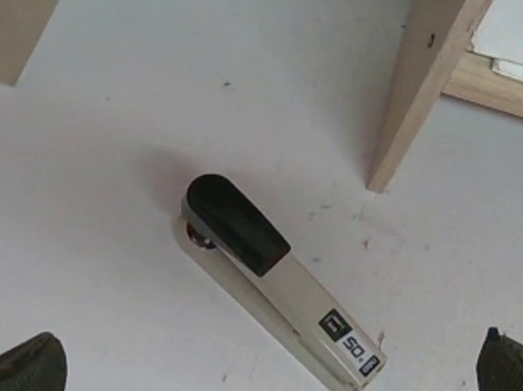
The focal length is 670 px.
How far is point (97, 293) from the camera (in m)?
0.39
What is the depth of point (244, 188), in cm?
43.1
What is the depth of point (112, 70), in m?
0.45
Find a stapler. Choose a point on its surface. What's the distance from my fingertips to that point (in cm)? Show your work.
Where the fingertips would meet: at (270, 348), depth ≈ 14.9 cm
Stapler: at (278, 288), depth ≈ 36.1 cm
Ahead = object depth − fingertip depth = 36.1 − 14.9 = 21.2 cm
Right of the fingertips ≈ 0.2 cm
Down from the fingertips ≈ -0.7 cm
Straight-line distance = √(ahead² + right² + down²) = √(21.2² + 0.2² + (-0.7)²) = 21.2 cm
